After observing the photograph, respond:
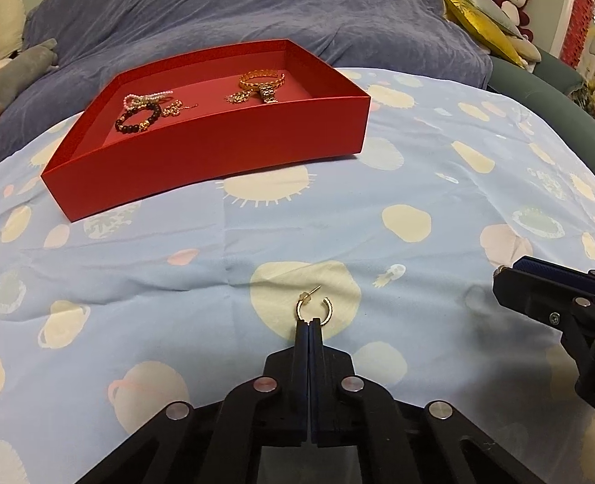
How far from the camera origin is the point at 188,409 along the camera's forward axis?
0.07m

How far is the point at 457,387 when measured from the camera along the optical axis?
10.5cm

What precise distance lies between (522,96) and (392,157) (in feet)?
3.34

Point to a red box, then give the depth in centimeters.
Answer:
(218, 168), 18.5 centimeters

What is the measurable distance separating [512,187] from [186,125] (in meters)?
0.28

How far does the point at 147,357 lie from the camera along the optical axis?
11.3cm

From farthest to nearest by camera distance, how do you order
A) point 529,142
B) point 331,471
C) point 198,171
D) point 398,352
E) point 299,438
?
point 529,142, point 198,171, point 398,352, point 331,471, point 299,438

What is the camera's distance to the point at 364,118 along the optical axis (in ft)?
0.60

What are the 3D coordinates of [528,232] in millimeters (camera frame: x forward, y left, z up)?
(175, -190, 11)

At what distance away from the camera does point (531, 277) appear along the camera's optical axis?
88 millimetres

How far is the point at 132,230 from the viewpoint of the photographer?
0.533 feet

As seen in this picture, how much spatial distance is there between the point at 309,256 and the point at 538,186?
27.8 centimetres

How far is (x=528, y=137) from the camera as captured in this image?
303mm

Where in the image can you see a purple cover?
(241, 10)

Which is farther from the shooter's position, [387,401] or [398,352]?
[398,352]

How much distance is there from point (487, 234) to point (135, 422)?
0.791 feet

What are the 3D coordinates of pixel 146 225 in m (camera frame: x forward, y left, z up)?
(0.166, 0.100, 0.012)

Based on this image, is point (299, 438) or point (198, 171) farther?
point (198, 171)

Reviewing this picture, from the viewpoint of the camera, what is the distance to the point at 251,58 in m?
0.32
